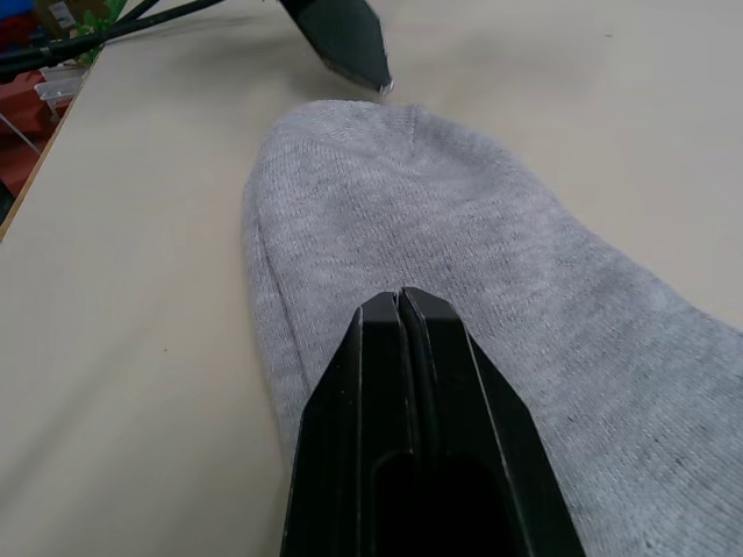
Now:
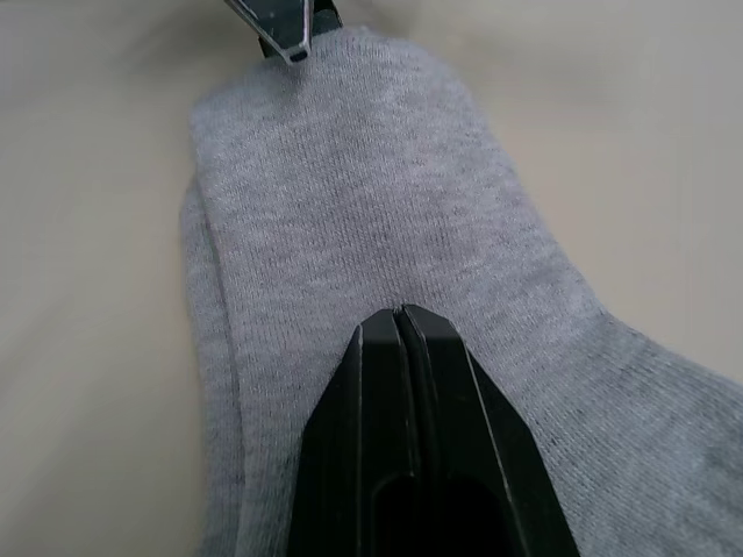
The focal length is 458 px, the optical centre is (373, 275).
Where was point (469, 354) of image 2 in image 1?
on the gripper
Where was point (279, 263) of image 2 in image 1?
hidden
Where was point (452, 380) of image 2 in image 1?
on the gripper
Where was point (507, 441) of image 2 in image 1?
on the gripper
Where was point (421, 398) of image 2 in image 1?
on the gripper
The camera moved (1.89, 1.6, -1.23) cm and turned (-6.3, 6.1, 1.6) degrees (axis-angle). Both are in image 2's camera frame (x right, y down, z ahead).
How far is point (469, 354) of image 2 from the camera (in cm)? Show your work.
Match in image 1: it moves with the camera, so can't triangulate
Estimated depth ~ 7.4 cm
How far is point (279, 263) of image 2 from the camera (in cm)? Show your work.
Match in image 1: hidden, so can't triangulate
Estimated depth ~ 10.3 cm
